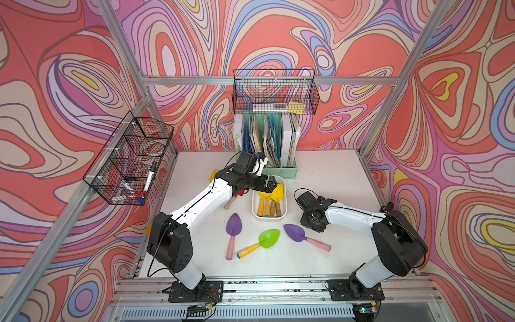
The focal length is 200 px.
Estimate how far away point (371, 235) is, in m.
0.51
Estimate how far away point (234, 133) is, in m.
0.94
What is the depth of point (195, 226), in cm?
48.3
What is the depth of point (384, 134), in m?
1.06
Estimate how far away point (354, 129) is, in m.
1.16
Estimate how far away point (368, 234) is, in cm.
51.7
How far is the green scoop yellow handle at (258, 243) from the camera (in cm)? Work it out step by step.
Opposite edges: (236, 254), (281, 232)
Real size ≈ 21.6 cm
Size in pixels = sqrt((281 - 236)^2 + (254 - 232)^2) = 50 px
Depth = focal length * real size / size in pixels = 200 * 21.6 / 50 = 86.4 cm
